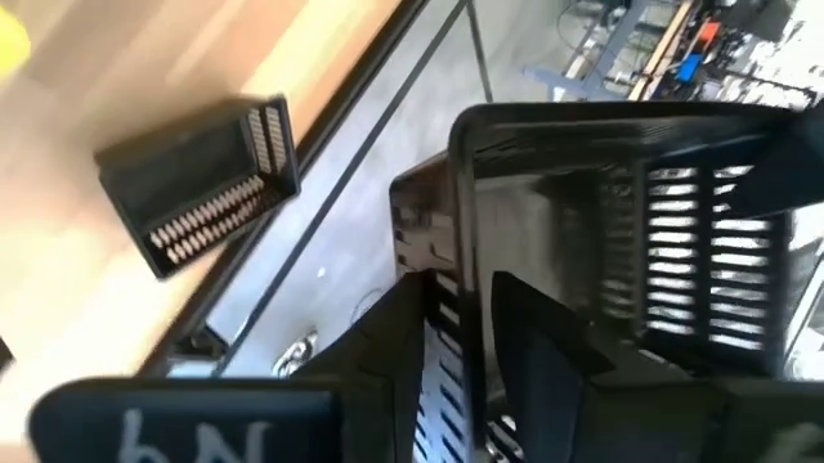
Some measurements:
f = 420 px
Query: From the camera, how far is the black basket at x=196, y=178, in cm? A rough figure will do.
Result: about 39 cm
Query: You're trying to reach the black basket at x=196, y=178. Move left or right?
Result: left
